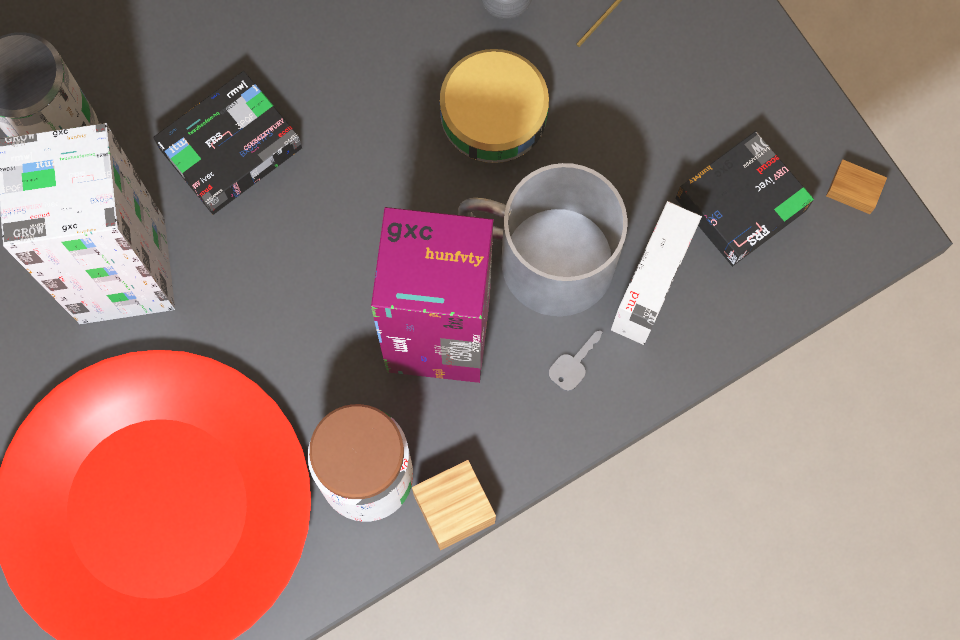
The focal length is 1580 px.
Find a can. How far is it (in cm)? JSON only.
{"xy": [494, 105], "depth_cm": 122.2}
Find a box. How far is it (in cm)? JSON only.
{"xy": [228, 142], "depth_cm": 121.9}
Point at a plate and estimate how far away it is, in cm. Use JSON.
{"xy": [152, 502], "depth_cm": 117.5}
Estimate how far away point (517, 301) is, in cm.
121.9
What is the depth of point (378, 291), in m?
1.015
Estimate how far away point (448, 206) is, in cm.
123.8
